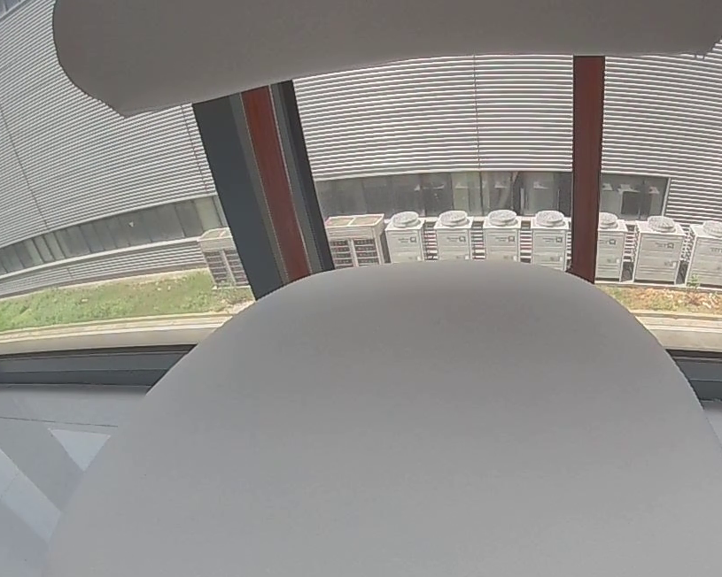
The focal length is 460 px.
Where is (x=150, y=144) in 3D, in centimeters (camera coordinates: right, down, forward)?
(-42.1, -29.1, 93.2)

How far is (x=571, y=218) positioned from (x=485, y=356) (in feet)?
0.798

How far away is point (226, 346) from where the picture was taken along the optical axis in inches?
14.45

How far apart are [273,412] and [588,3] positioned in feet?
1.036

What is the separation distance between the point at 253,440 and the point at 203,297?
2.878 ft

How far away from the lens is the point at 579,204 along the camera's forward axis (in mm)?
430

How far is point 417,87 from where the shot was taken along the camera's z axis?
72.5cm

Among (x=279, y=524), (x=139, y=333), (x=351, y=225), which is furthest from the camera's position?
(x=139, y=333)

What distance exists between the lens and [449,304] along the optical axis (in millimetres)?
346

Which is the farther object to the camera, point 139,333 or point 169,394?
point 139,333

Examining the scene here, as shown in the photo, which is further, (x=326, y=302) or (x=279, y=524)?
(x=326, y=302)

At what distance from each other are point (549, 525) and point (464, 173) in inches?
26.08

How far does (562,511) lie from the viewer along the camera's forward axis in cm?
18.3

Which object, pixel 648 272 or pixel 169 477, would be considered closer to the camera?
pixel 169 477

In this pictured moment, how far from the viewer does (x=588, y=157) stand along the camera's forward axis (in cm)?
39.4

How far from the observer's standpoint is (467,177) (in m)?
0.765

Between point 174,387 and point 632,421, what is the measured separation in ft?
1.033

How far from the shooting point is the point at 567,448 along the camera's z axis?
0.212 m

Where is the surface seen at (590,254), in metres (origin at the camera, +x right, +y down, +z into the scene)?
(0.231, -0.044, 0.442)

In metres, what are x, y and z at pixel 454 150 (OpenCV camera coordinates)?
(0.142, -0.227, 0.751)

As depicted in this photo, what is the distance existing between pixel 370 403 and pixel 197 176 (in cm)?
79.0

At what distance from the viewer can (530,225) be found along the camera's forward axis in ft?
2.507

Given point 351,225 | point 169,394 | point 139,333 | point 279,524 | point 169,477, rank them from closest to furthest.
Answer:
point 279,524 < point 169,477 < point 169,394 < point 351,225 < point 139,333
